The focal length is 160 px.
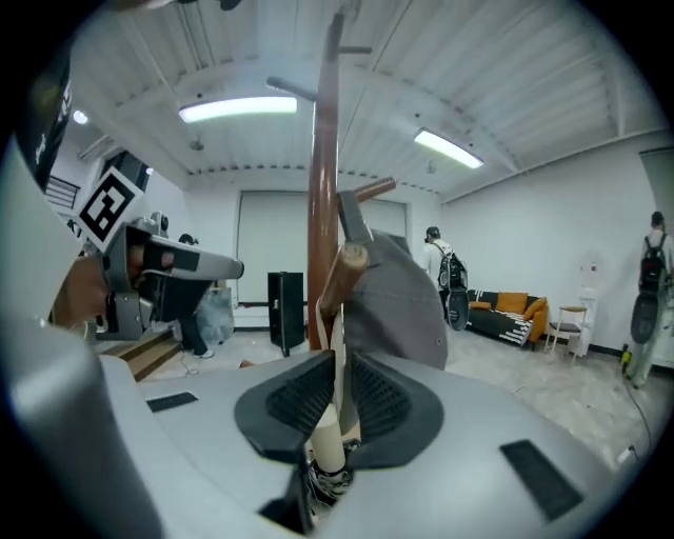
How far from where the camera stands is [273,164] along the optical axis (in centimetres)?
282.9

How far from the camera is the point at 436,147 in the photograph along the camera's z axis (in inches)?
65.28

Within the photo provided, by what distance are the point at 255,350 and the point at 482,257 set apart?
503.0 cm

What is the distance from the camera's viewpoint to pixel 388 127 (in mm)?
1872

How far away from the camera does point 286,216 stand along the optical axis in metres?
3.371

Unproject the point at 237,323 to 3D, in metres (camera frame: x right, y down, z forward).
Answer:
(-2.215, 1.117, 3.026)

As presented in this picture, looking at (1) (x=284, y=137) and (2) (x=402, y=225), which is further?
(2) (x=402, y=225)

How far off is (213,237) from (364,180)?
360.7cm

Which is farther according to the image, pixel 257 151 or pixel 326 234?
pixel 257 151

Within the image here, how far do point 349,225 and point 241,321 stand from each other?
3749 millimetres

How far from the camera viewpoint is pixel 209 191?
268.4 cm

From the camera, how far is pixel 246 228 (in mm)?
3149

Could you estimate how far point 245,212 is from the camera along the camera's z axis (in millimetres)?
3107

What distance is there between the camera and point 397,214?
393.0 cm

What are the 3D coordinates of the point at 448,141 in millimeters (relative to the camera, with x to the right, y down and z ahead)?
(1409, -1704, 1492)

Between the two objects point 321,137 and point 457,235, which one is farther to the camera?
point 457,235

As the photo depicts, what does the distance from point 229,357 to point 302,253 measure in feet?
8.185
